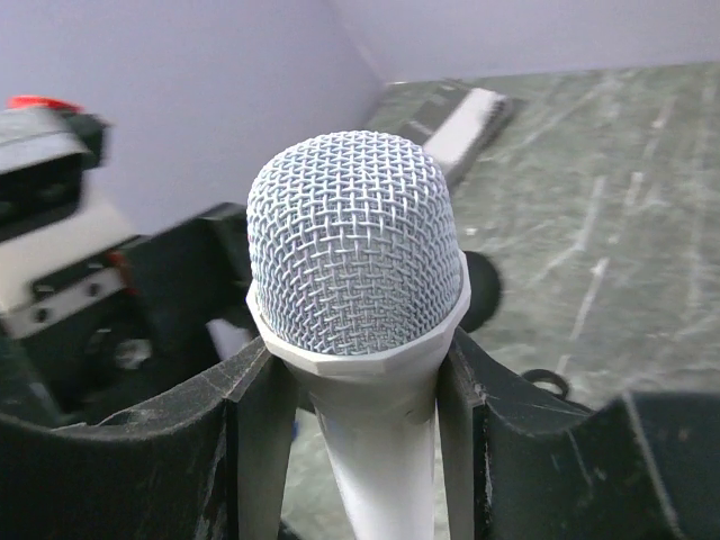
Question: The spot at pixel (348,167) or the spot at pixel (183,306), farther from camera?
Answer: The spot at pixel (183,306).

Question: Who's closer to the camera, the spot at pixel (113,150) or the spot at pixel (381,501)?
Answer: The spot at pixel (381,501).

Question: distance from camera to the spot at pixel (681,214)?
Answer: 48.1 centimetres.

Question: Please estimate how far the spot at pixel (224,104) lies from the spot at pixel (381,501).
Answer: 71.0 centimetres.

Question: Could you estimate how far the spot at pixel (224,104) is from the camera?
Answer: 74.6 centimetres.

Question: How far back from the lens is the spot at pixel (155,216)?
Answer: 71.5 centimetres.

